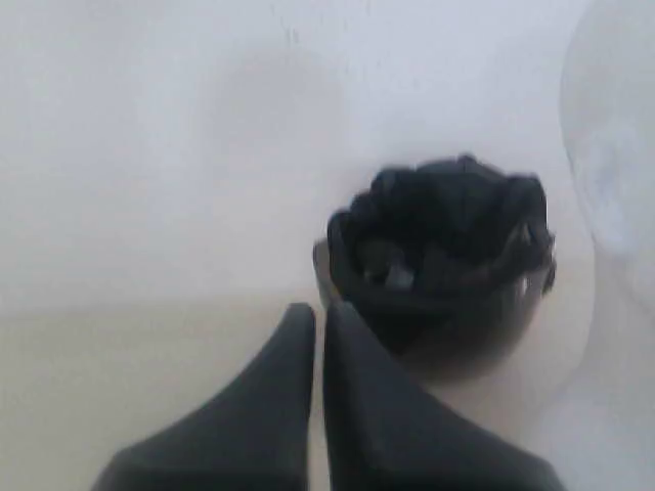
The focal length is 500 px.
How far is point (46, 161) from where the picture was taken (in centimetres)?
56.1

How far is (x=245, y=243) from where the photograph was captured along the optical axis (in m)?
0.638

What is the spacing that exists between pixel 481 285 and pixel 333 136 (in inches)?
10.64

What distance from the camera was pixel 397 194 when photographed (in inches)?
20.71

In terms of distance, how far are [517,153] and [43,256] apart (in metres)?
0.589

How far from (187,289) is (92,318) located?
0.470 ft

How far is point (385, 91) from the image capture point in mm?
596

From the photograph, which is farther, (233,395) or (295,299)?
(295,299)

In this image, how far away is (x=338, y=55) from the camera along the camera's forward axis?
0.578 m

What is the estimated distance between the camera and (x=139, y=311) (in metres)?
0.647

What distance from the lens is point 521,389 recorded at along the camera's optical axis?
498mm

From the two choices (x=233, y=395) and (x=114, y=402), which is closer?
(x=233, y=395)

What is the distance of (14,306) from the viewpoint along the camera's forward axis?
612 mm

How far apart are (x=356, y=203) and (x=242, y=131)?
16.9 centimetres

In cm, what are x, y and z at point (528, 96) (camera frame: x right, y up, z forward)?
(24.8, 15.4, 62.0)

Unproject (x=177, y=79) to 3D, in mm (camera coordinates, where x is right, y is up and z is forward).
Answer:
(-164, 159, 563)

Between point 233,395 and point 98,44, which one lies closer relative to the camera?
point 233,395

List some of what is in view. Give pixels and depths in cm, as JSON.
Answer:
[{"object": "black helmet", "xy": [440, 266], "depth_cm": 54.7}]
